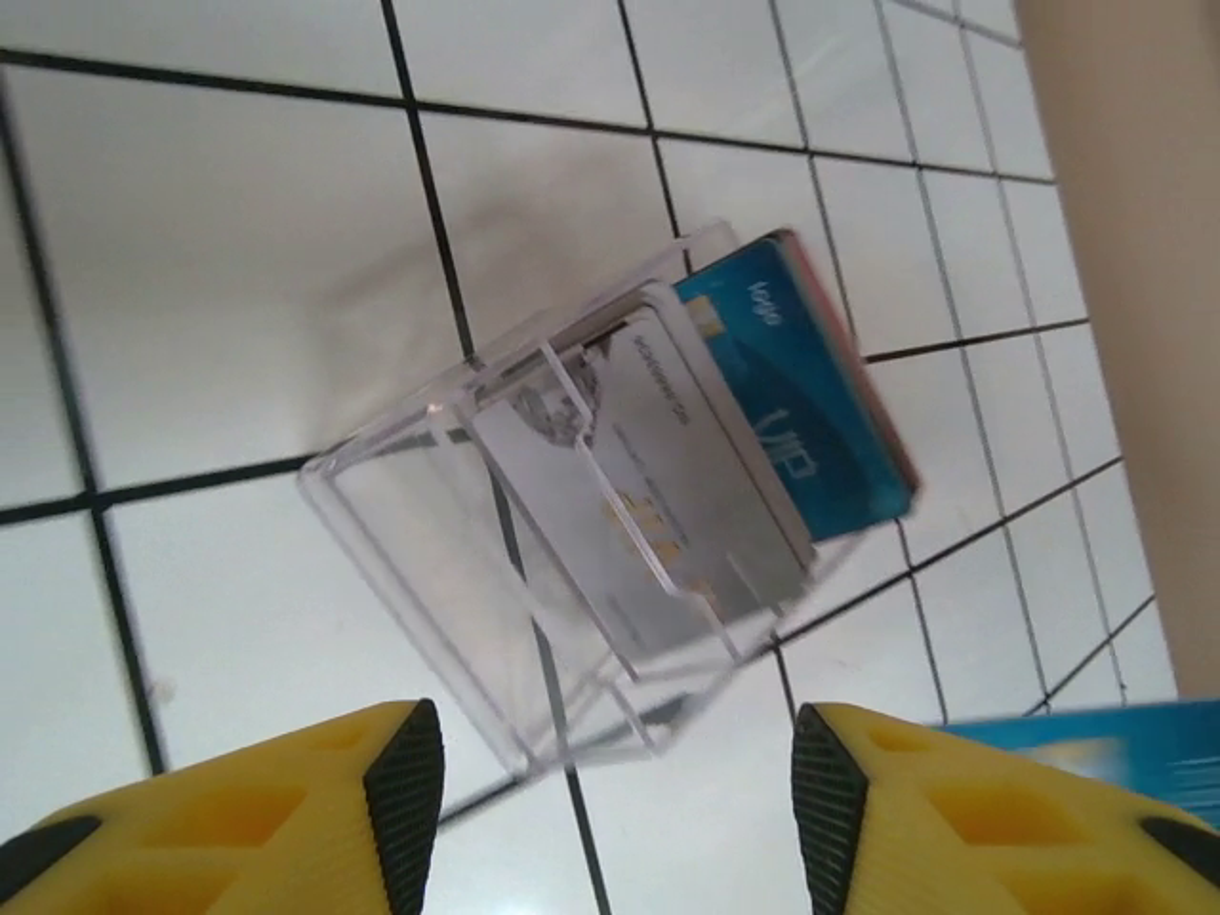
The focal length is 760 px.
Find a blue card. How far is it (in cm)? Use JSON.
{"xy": [793, 382], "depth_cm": 20.1}
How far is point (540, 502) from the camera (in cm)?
20.0
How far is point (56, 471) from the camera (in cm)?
15.9
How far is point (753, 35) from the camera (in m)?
0.335
